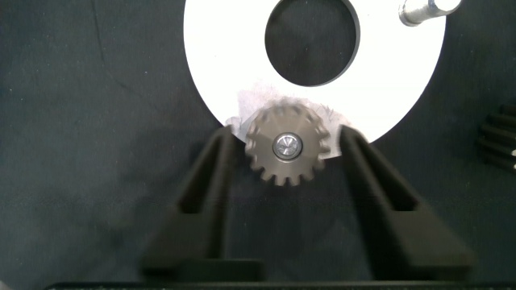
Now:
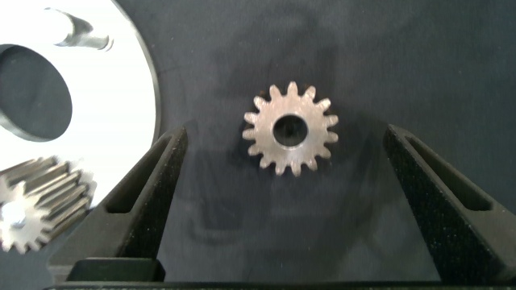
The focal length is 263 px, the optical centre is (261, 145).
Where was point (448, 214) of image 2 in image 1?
on the gripper
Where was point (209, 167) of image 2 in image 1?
[422, 154]
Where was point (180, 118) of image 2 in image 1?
[424, 104]
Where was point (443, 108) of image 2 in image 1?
out of view
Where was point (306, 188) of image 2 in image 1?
[490, 195]
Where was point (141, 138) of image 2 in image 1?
[392, 112]
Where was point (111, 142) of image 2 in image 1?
[363, 107]
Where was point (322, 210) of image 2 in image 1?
[492, 217]
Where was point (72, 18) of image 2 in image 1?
out of view
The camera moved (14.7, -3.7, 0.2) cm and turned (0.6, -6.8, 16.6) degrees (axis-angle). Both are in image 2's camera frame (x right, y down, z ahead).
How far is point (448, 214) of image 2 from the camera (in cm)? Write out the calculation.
Match in image 1: it moves with the camera, so can't triangulate
Depth by eye ~ 8.0 cm
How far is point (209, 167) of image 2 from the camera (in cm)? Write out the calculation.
Match in image 1: (422, 154)
Lens distortion: small
Corrected for the turn = (422, 154) rotated by (-0.6, 6.8, -16.6) degrees = (464, 103)
Parallax in x = 464 - 209 = 255 px
Pixels from centre = 464 - 261 = 203 px
Depth = (focal length * move right - pixels from centre * move ahead) / parallax = (263 * 14.7 - 203 * 0.2) / 255 = (3866.1 - 40.6) / 255 = 3825.5 / 255 = 15.0 cm
